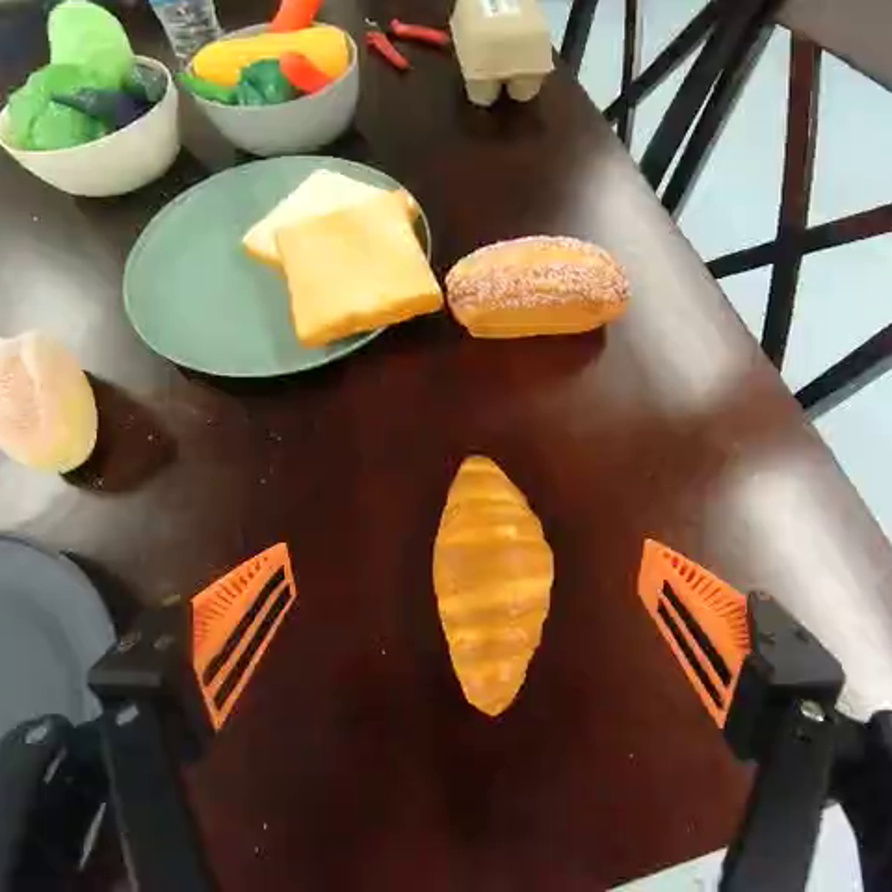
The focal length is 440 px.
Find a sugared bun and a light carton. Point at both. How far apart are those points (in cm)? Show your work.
Sugared bun: pixel (536, 288), depth ≈ 30.5 cm
Light carton: pixel (502, 39), depth ≈ 44.2 cm
Offset across the image ≈ 30.8 cm
Depth offset = 44.2 − 30.5 = 13.7 cm
Straight-line distance = √(offset across the image² + depth offset²) = √(30.8² + 13.7²) = 33.7 cm
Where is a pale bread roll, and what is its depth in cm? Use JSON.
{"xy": [28, 400], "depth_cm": 27.3}
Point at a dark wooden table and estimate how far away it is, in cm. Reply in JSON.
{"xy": [327, 788], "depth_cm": 22.6}
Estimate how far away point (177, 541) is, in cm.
28.4
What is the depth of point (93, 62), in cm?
35.5
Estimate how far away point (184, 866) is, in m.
0.077
